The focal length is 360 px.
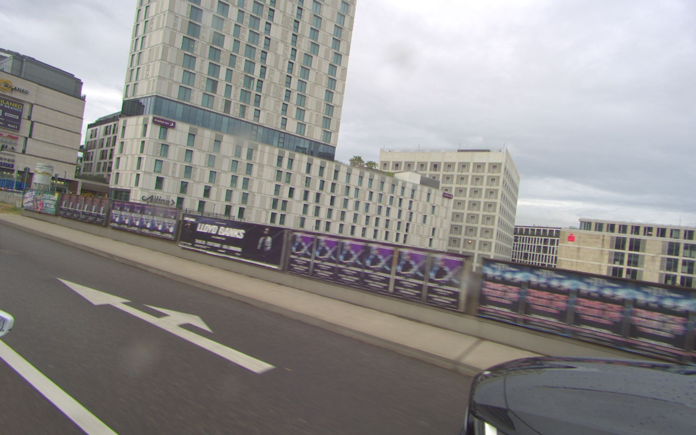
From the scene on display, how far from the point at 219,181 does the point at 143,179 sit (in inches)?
504

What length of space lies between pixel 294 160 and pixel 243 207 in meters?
14.5

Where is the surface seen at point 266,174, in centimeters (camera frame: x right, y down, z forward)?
(-1711, -1037, 7382)

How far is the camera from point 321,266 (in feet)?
23.7

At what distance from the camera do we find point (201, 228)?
9.28m

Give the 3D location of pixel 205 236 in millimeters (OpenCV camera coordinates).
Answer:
(-3724, 235, 9239)

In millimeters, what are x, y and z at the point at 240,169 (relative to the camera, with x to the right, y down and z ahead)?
(-21614, -11069, 71168)

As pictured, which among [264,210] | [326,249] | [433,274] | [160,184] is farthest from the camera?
[264,210]

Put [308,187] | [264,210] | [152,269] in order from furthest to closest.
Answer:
[308,187]
[264,210]
[152,269]

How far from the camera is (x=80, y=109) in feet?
250

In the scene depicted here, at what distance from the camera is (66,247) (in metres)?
10.1

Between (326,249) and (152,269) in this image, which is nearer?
(326,249)

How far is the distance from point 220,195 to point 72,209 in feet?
191

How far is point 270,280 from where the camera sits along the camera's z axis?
26.2ft

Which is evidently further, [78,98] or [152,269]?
[78,98]

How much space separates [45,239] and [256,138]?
2562 inches

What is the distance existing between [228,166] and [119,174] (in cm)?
2023

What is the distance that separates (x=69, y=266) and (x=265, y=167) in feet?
224

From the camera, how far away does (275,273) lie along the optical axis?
796cm

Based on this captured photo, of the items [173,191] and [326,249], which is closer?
[326,249]

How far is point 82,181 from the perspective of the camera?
78129mm

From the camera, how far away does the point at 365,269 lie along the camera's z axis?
6.67 metres

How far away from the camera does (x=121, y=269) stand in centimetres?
803
